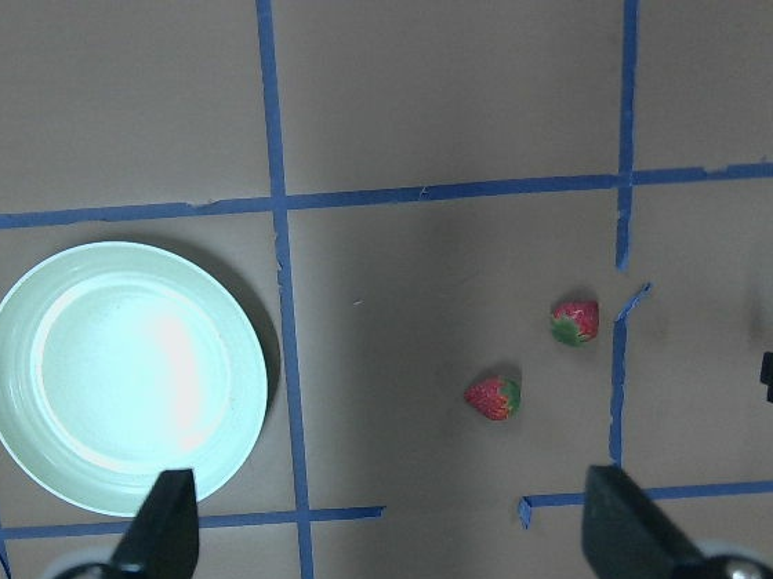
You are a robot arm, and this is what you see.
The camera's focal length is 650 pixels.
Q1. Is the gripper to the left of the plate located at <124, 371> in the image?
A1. no

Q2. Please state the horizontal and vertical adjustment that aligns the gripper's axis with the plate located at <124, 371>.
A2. 176 mm to the left, then 56 mm down

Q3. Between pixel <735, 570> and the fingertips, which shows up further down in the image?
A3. pixel <735, 570>

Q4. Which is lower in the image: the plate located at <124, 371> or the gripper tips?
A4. the gripper tips

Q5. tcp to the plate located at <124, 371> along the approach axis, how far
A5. 299 mm

